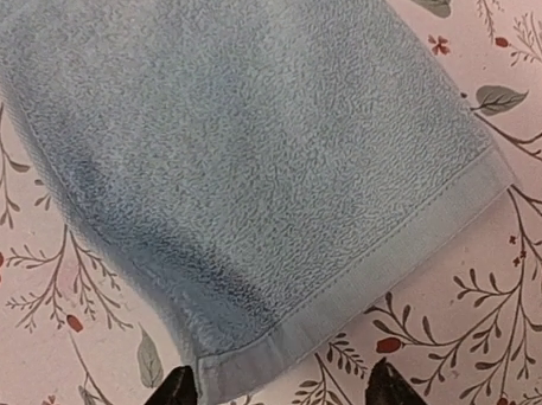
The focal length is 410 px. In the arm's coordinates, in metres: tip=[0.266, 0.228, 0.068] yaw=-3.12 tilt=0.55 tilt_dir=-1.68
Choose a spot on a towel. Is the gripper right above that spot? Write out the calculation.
Towel: at (234, 120)
Where the gripper would land: (270, 329)
Error right in the picture ≈ -0.012 m
Error up in the picture ≈ 0.081 m
Picture right, in the arm's axes = (cos(yaw), sin(yaw)) = (cos(-3.12), sin(-3.12)) = (-1.000, -0.022)
Picture up, in the arm's axes = (-sin(yaw), cos(yaw)) = (0.022, -1.000)
Move = error right * picture right + error up * picture up = -0.012 * (-1.000, -0.022) + 0.081 * (0.022, -1.000) = (0.014, -0.081) m
New position = tip + move = (0.266, 0.228) + (0.014, -0.081) = (0.280, 0.147) m
Distance to move = sqrt(0.014^2 + (-0.081)^2) = 0.082 m
Lined up (within 0.02 m)? 0.082 >= 0.02, so no
